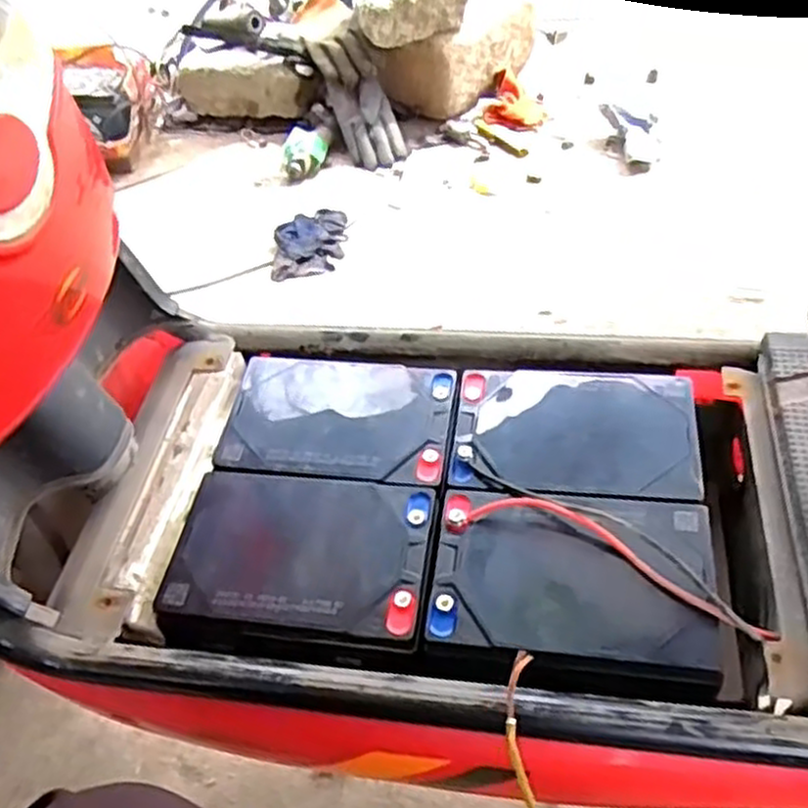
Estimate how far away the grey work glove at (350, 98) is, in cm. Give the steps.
Endpoints: (331, 35), (385, 168)
Actual span: about 23.6 cm
Span in pixels = sqrt((385 - 331)^2 + (168 - 35)^2) = 144 px
Focal length: about 770 px
Distance = focal length * actual span / span in pixels = 770 * 23.6 / 144 = 126.2 cm
